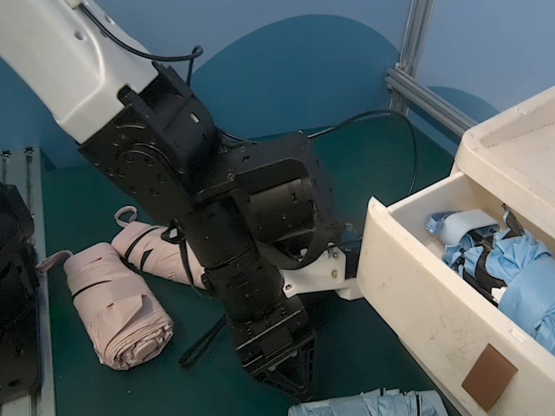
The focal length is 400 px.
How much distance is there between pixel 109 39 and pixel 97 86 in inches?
1.22

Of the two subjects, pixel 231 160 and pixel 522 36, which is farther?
pixel 522 36

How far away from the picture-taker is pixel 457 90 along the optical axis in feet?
2.64

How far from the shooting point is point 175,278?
0.52 meters

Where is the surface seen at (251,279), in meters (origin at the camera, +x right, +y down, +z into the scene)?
(-0.019, 0.056, 0.342)

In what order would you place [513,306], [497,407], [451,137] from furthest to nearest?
[451,137], [513,306], [497,407]

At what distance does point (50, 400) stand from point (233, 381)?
172 mm

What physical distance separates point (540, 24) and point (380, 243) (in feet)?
1.82

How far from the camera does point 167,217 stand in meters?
0.32

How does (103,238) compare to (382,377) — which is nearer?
(382,377)

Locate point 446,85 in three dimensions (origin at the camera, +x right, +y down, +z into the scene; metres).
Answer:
(0.365, -0.245, 0.830)

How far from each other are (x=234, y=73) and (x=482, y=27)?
466mm

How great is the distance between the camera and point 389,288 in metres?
0.30

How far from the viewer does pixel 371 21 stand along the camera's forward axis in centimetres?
81.5

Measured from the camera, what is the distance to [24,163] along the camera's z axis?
0.72 metres

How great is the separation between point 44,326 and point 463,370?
0.45 m

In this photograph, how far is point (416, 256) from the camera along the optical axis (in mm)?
266

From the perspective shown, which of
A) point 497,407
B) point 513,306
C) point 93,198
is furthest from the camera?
point 93,198

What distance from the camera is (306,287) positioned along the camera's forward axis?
1.194ft

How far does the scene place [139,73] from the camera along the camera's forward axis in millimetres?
288

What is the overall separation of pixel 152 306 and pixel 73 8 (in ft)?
0.92

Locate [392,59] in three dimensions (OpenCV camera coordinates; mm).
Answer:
(261, -308, 883)

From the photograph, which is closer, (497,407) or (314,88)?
(497,407)
